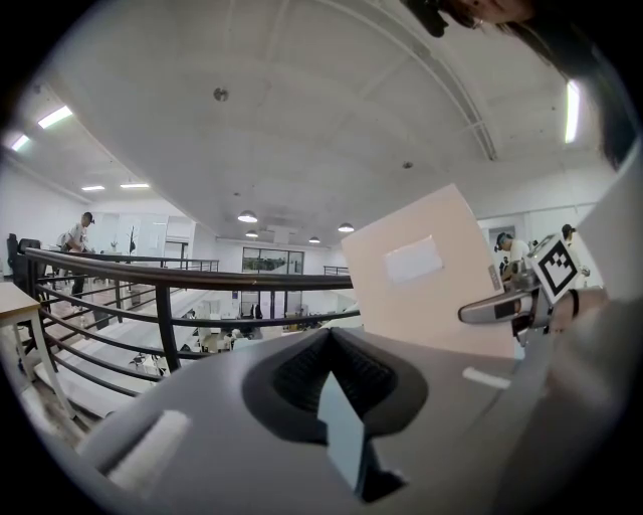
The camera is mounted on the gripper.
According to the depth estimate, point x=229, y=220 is 5.30 m from the camera.
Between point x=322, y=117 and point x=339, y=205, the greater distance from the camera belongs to point x=339, y=205.
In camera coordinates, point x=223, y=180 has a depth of 3.39 m.
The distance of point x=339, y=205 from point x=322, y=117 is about 3.01 m.
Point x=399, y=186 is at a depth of 3.83 m.
